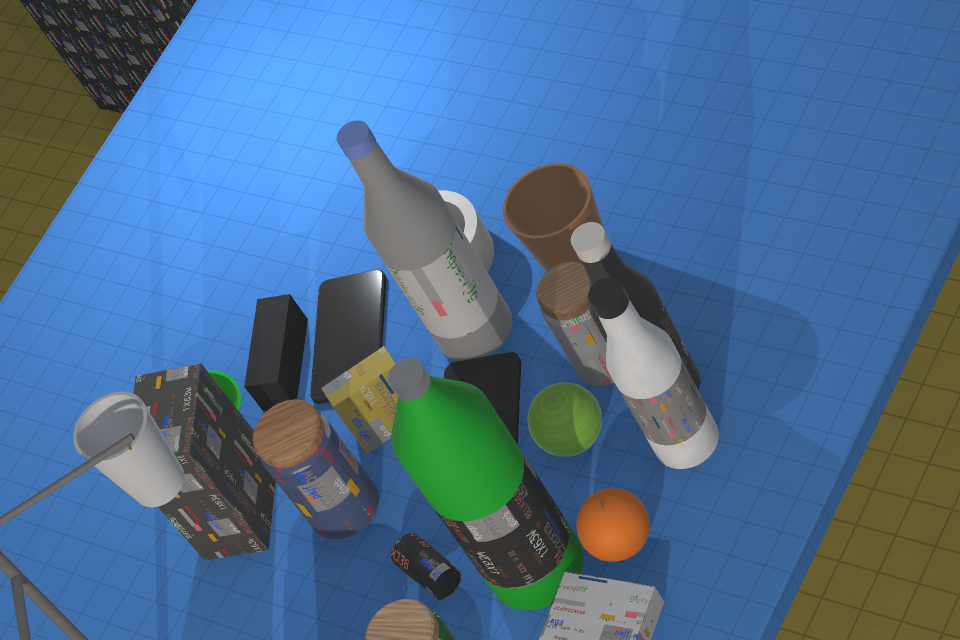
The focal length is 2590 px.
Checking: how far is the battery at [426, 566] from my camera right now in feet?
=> 7.5 feet
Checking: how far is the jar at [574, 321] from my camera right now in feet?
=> 7.5 feet
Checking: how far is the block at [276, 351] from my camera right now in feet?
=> 8.1 feet
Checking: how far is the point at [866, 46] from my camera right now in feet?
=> 8.2 feet
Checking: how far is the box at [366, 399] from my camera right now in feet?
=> 7.8 feet
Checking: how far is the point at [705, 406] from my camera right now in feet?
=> 7.4 feet
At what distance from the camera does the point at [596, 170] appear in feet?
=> 8.3 feet
